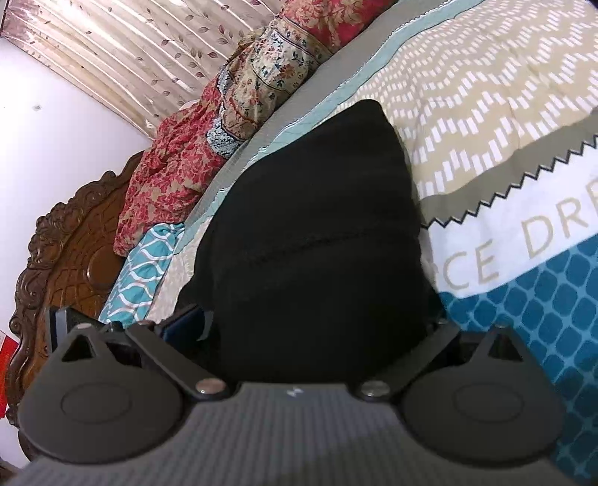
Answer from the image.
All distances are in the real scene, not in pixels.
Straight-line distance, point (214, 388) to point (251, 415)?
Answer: Approximately 1.2 centimeters
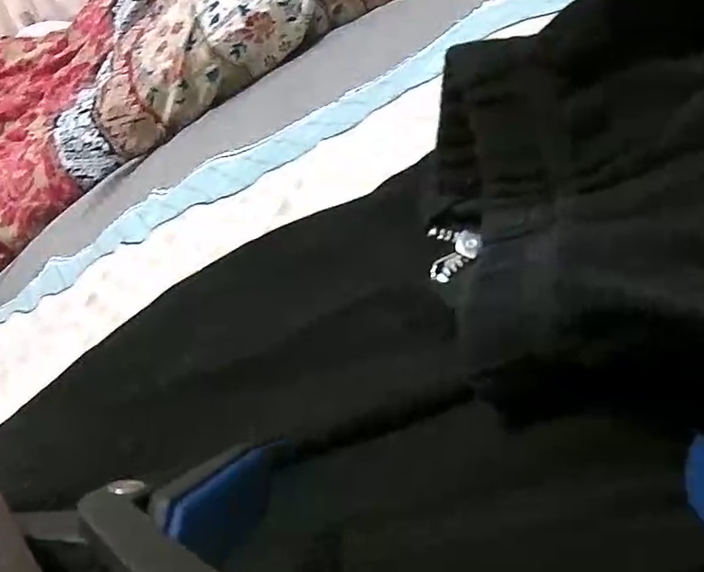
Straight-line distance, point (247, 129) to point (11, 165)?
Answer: Approximately 44.7 centimeters
